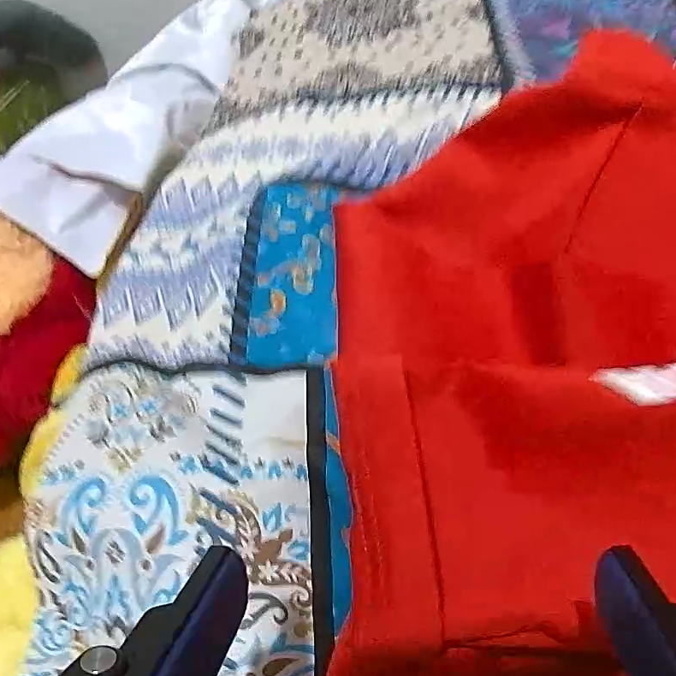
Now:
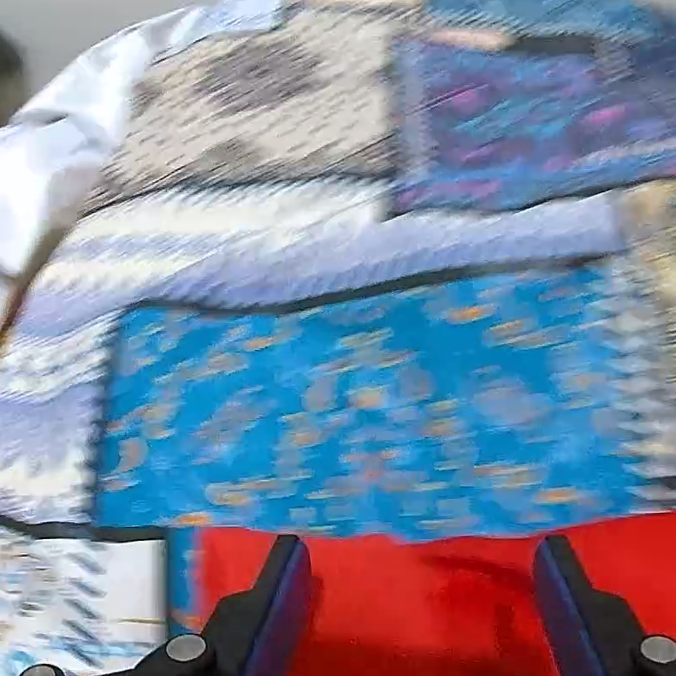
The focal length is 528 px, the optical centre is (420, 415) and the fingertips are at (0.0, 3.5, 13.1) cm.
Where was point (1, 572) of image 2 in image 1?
[134, 404]
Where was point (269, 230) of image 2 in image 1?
[397, 127]
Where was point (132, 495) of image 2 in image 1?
[279, 338]
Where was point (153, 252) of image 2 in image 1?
[284, 149]
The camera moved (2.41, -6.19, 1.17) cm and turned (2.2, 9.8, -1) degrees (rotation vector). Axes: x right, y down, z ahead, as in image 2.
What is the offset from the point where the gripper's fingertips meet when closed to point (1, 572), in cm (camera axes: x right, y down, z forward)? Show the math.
In image 1: (134, 404)
Lens distortion: too large to triangulate
Depth ~ 15.3 cm
Right of the camera ~ -16.7 cm
Down from the camera ~ 6.3 cm
Offset = (right, down, depth) - fingertips = (-16.7, 6.3, 15.3) - (0.0, 3.5, 13.1) = (-16.7, 2.8, 2.2) cm
Would the fingertips close on that exact spot? no
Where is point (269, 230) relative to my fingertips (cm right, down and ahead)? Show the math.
In image 1: (397, 127)
Lens distortion: too large to triangulate
Depth ~ 28.0 cm
Right of the camera ~ -8.6 cm
Down from the camera ~ -10.6 cm
Offset = (right, down, depth) - fingertips = (-8.6, -10.6, 28.0) - (0.0, 3.5, 13.1) = (-8.6, -14.1, 14.9) cm
Would the fingertips close on that exact spot? no
